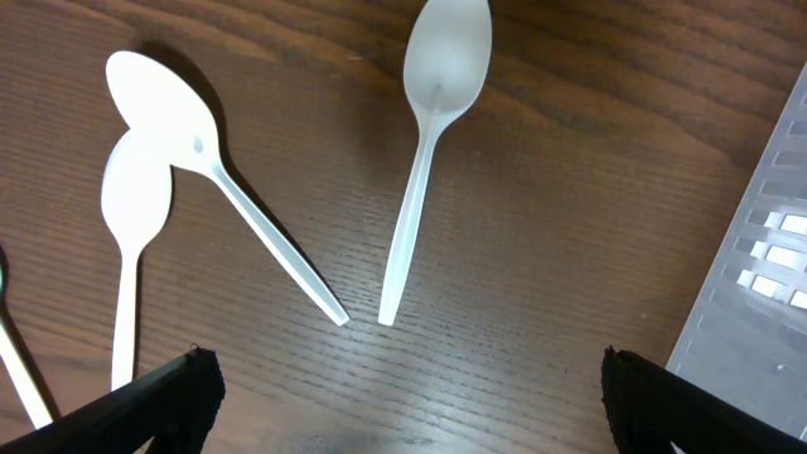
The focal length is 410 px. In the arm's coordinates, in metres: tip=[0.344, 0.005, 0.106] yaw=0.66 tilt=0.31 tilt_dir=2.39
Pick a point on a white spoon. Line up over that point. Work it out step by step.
White spoon: at (164, 109)
Spot straight below the gripper: (416, 257)
Offset right in the picture ≈ -0.122 m
Offset up in the picture ≈ 0.072 m
Picture right, in the arm's axes = (cos(yaw), sin(yaw)) = (cos(0.66), sin(0.66)) = (0.790, 0.613)
Picture up, in the arm's axes = (-sin(yaw), cos(yaw)) = (-0.613, 0.790)
Move = offset right × picture right + offset up × picture up = -0.122 × (0.790, 0.613) + 0.072 × (-0.613, 0.790) = (-0.141, -0.018) m
New position = tip + move = (0.344, 0.005) + (-0.141, -0.018) = (0.203, -0.013) m
Length of the move = √((-0.141)² + (-0.018)²) = 0.142 m
Lined up already (within 0.02 m)? 0.142 ≥ 0.02, so no
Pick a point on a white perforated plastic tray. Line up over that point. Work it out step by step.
White perforated plastic tray: at (740, 347)
Spot straight below the gripper: (416, 257)
Offset right in the picture ≈ 0.143 m
Offset up in the picture ≈ -0.028 m
Picture right, in the arm's axes = (cos(yaw), sin(yaw)) = (cos(0.66), sin(0.66)) = (0.790, 0.613)
Picture up, in the arm's axes = (-sin(yaw), cos(yaw)) = (-0.613, 0.790)
Move = offset right × picture right + offset up × picture up = 0.143 × (0.790, 0.613) + (-0.028) × (-0.613, 0.790) = (0.130, 0.066) m
New position = tip + move = (0.344, 0.005) + (0.130, 0.066) = (0.474, 0.071) m
Length of the move = √(0.130² + 0.066²) = 0.146 m
Lined up already (within 0.02 m)? 0.146 ≥ 0.02, so no
